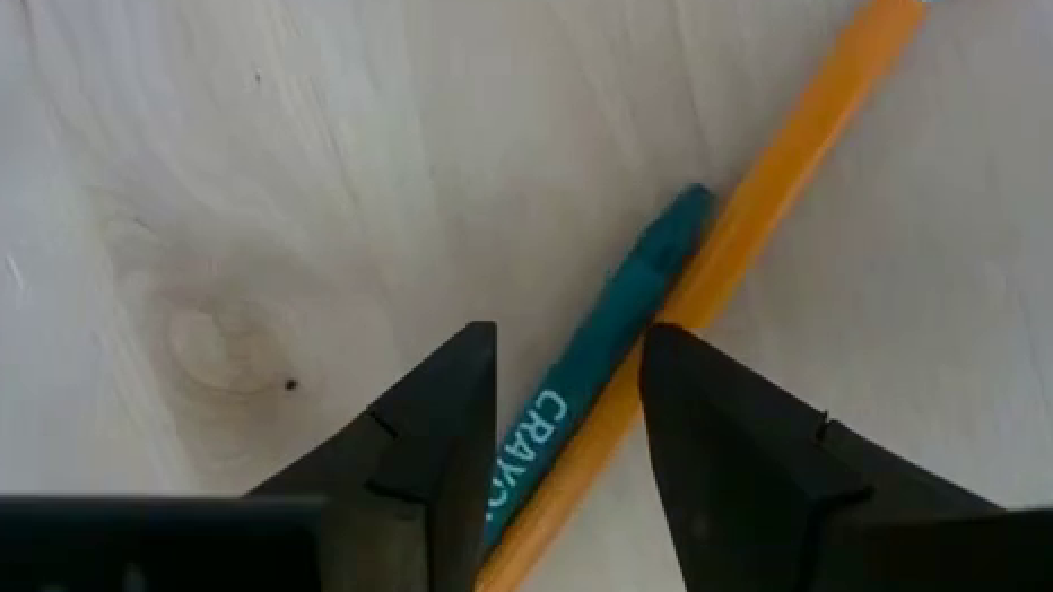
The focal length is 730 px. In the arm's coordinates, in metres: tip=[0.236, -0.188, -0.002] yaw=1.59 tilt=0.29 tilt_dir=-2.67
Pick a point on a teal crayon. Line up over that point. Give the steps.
Teal crayon: at (593, 376)
Going straight down, the gripper lands at: (576, 358)
Offset right in the image ≈ 0.003 m
Offset up in the image ≈ -0.003 m
Image right, in the arm's axes = (cos(yaw), sin(yaw)) = (cos(1.59), sin(1.59)) = (-0.019, 1.000)
Image up, in the arm's axes = (-sin(yaw), cos(yaw)) = (-1.000, -0.019)
Move = offset right × image right + offset up × image up = 0.003 × (-0.019, 1.000) + (-0.003) × (-1.000, -0.019) = (0.003, 0.003) m
Goal = tip + move = (0.236, -0.188) + (0.003, 0.003) = (0.239, -0.185) m
Distance to move = √(0.003² + 0.003²) = 0.004 m
Already lined up (within 0.02 m)? 0.004 < 0.02, so yes
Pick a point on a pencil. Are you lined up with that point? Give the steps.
Pencil: at (773, 206)
Going straight down, the gripper lands at: (576, 358)
Offset right in the image ≈ 0.028 m
Offset up in the image ≈ 0.023 m
Image right, in the arm's axes = (cos(yaw), sin(yaw)) = (cos(1.59), sin(1.59)) = (-0.019, 1.000)
Image up, in the arm's axes = (-sin(yaw), cos(yaw)) = (-1.000, -0.019)
Move = offset right × image right + offset up × image up = 0.028 × (-0.019, 1.000) + 0.023 × (-1.000, -0.019) = (-0.024, 0.028) m
Goal = tip + move = (0.236, -0.188) + (-0.024, 0.028) = (0.212, -0.160) m
Distance to move = √((-0.024)² + 0.028²) = 0.037 m
Lined up (within 0.02 m)? 0.037 ≥ 0.02, so no
